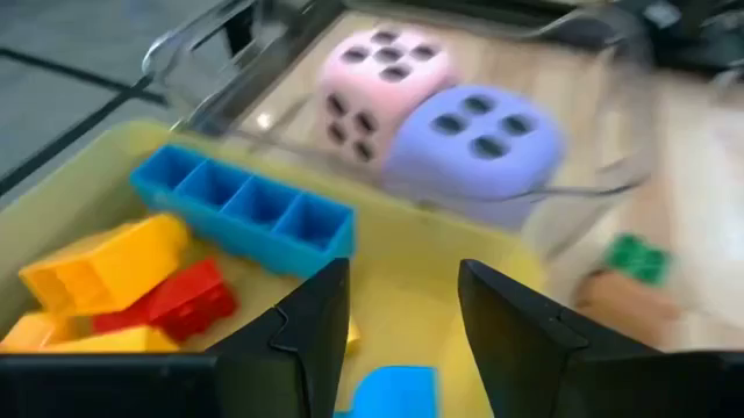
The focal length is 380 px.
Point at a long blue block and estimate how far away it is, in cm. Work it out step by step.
Position in the image: (262, 209)
Opposite edges: (130, 175), (352, 253)
Size in the image = sqrt((352 - 130)^2 + (253 - 175)^2) = 235 px
Real size: about 13.0 cm
Distance = focal length * real size / size in the image = 380 * 13.0 / 235 = 21.0 cm
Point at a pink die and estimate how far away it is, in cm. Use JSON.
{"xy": [388, 67], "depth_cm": 24.0}
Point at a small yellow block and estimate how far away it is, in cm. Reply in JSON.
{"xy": [42, 329], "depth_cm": 18.9}
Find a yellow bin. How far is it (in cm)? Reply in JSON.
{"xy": [414, 242], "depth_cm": 20.9}
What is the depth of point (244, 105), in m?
0.343
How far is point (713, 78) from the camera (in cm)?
38.0
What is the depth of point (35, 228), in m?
0.201
